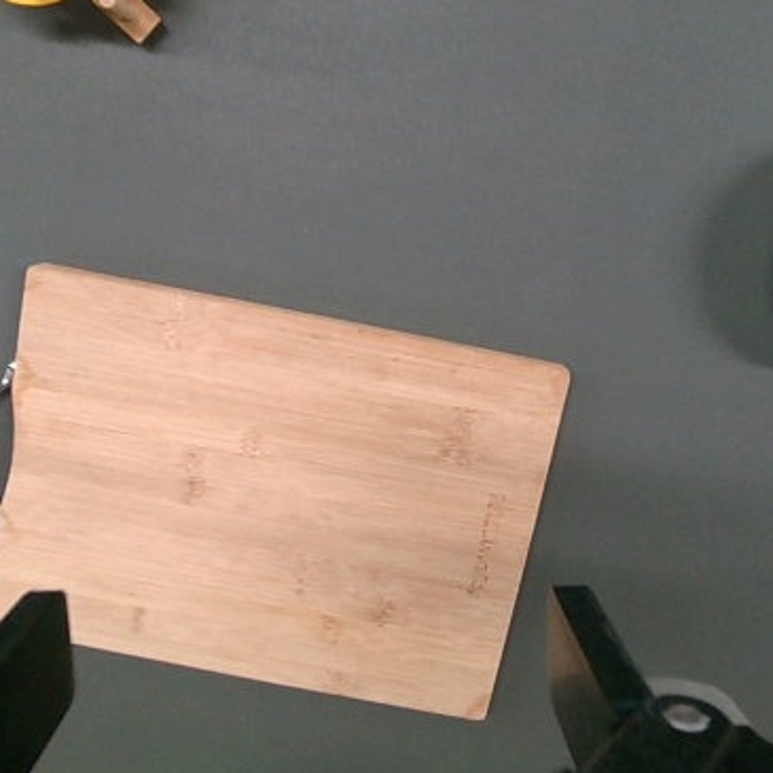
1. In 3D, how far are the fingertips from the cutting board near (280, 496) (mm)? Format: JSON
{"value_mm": 355}
